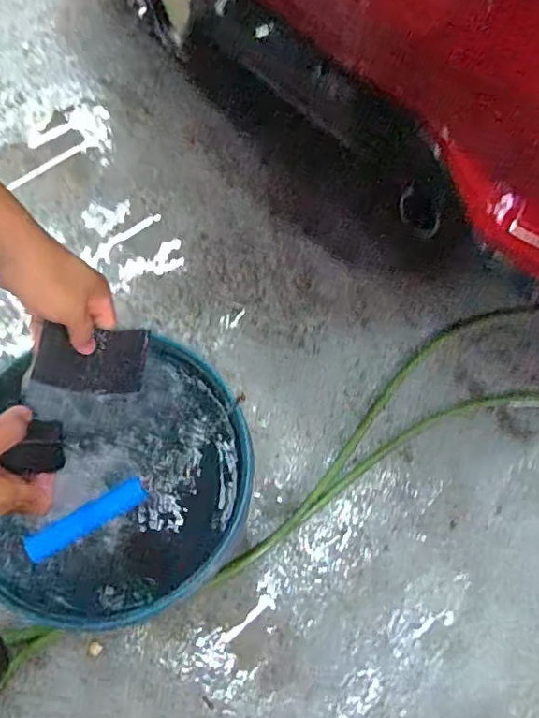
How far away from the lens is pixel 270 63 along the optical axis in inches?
29.12

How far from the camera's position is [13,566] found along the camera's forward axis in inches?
21.04

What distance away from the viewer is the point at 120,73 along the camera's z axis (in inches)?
46.62

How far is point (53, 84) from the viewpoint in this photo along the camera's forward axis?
3.866 feet

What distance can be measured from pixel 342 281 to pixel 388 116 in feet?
1.243

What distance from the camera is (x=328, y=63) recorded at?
2.184ft

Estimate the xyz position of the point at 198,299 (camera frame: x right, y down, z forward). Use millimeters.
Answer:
(-131, -111, 1006)

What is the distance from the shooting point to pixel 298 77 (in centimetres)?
71.9

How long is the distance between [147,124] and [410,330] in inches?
27.47

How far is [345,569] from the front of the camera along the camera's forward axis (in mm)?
848

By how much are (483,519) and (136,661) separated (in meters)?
0.573

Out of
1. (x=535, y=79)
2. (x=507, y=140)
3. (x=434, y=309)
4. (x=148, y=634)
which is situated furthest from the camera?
(x=434, y=309)

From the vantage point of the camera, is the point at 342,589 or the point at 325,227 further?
the point at 325,227

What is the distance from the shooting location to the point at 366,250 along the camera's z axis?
1.030 metres

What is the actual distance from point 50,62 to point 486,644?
141.4cm

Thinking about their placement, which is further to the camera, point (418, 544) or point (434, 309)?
point (434, 309)

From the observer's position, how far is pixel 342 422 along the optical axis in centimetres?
92.5

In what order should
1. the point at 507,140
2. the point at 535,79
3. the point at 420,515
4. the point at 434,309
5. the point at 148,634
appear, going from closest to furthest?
the point at 535,79 < the point at 507,140 < the point at 148,634 < the point at 420,515 < the point at 434,309

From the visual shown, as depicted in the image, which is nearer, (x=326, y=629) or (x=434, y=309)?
(x=326, y=629)

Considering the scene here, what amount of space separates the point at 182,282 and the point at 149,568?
22.22 inches

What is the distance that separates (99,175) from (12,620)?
2.696 ft

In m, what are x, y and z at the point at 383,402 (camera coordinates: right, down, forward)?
(0.197, 0.076, 0.941)

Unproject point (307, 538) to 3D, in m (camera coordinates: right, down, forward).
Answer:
(0.060, 0.286, 0.864)
